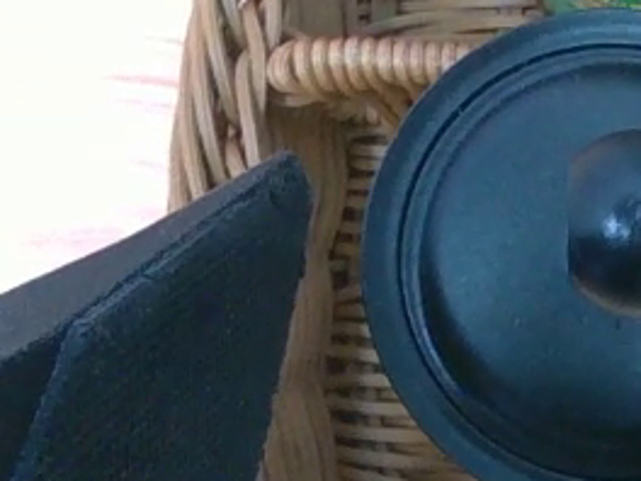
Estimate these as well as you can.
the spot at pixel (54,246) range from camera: 27.4 centimeters.
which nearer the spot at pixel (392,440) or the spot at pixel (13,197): The spot at pixel (392,440).
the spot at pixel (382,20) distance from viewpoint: 24.8 centimeters.
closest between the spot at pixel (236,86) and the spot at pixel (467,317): The spot at pixel (467,317).
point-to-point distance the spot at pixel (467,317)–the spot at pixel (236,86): 9.0 centimeters.
